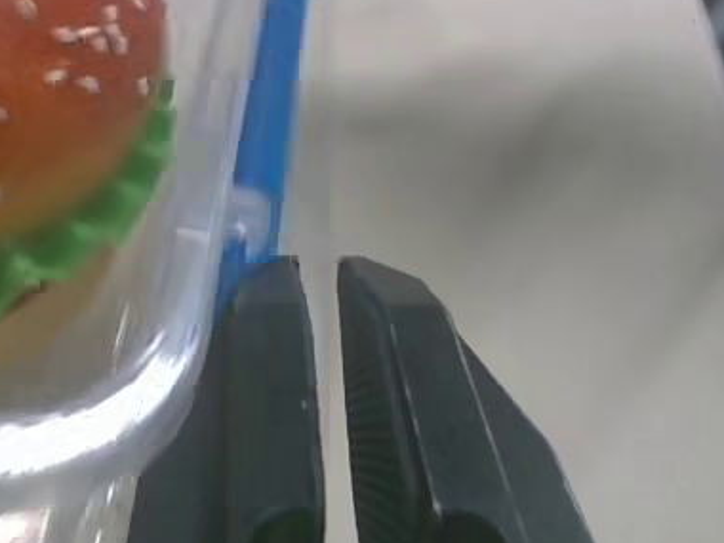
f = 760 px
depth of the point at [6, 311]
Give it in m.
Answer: 0.103
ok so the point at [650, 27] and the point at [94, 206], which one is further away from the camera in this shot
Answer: point at [650, 27]
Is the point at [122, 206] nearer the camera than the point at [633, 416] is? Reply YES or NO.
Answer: YES
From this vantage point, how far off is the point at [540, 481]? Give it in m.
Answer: 0.066
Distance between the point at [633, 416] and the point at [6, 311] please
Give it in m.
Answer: 0.153
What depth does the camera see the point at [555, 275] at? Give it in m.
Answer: 0.218
